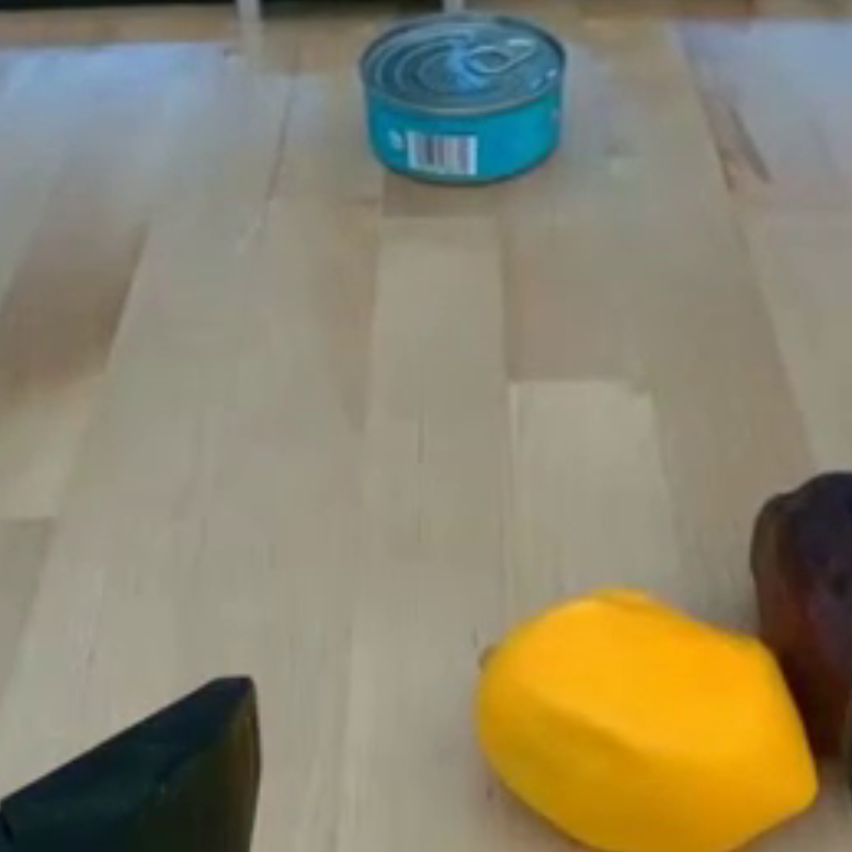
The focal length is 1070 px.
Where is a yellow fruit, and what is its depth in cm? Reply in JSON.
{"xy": [643, 738], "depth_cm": 23.8}
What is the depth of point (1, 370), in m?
0.38
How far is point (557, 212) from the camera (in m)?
0.45
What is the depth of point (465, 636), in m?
0.30
